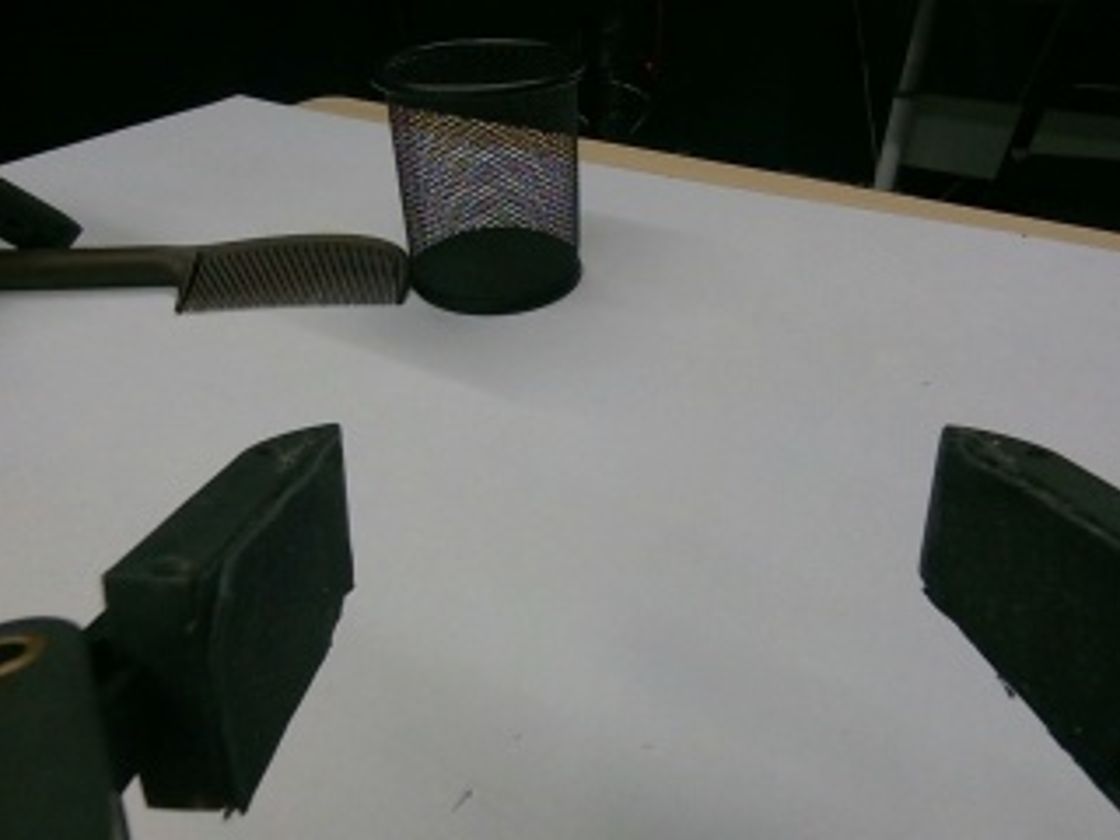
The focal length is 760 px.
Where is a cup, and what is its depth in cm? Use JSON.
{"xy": [481, 96], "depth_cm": 28.2}
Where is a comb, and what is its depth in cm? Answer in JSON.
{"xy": [327, 271], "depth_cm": 37.1}
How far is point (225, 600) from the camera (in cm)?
6.4
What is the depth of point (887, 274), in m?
0.369
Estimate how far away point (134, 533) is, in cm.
23.9
